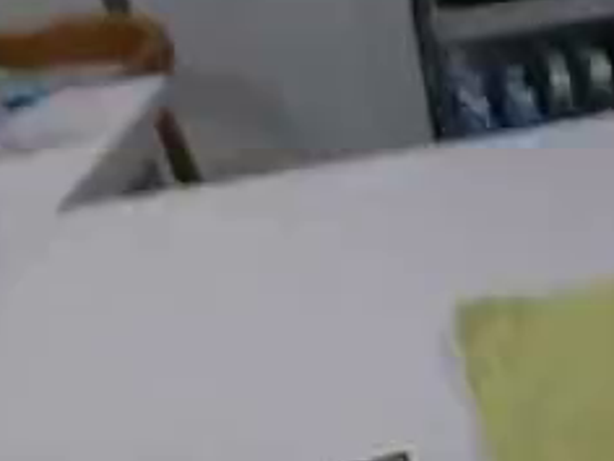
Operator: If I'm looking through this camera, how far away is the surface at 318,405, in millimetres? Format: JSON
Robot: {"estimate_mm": 430}
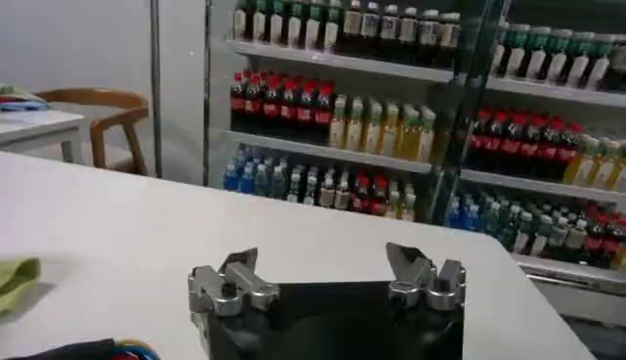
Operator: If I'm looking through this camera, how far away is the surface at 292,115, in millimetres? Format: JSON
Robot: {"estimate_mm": 1324}
